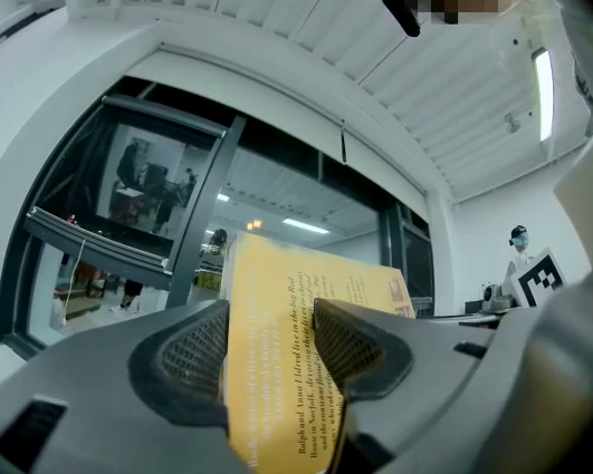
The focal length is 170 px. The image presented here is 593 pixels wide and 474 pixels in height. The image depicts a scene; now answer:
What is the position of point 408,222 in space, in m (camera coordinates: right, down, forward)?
(1.279, -0.141, 1.788)

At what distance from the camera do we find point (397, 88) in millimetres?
1202

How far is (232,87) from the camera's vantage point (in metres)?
0.847

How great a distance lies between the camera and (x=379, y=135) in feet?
4.927

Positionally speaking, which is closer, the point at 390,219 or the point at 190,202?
the point at 190,202

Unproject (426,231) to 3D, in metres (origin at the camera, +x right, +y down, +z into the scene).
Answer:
(1.844, -0.041, 2.156)

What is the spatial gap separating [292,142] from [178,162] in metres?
1.016

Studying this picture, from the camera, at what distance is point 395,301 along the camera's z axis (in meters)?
0.162

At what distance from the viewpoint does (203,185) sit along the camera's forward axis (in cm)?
69.8

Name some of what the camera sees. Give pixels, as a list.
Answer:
- yellow book (285, 384)

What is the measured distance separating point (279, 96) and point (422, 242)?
236.2 cm

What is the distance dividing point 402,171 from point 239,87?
202.0 centimetres

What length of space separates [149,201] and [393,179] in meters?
2.166

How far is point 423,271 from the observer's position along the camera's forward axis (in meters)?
1.913

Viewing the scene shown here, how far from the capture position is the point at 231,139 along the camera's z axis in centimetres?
81.4

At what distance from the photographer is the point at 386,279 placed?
167 mm

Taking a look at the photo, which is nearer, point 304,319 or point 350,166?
point 304,319

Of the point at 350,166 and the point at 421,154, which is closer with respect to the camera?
the point at 350,166
